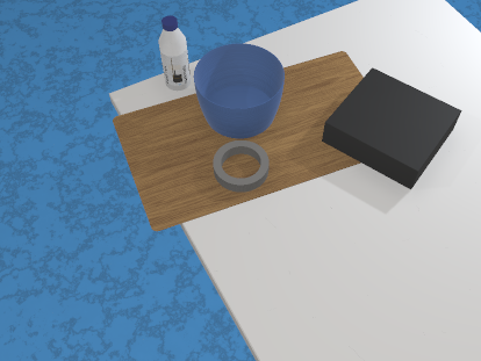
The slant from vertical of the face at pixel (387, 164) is 0 degrees.
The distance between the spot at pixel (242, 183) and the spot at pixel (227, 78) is 0.273 meters.
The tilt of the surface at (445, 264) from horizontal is 0 degrees.
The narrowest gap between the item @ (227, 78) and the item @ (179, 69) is 0.044 meters.
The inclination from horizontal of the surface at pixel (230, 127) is 80 degrees.
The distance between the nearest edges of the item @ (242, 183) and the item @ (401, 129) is 0.121 meters.
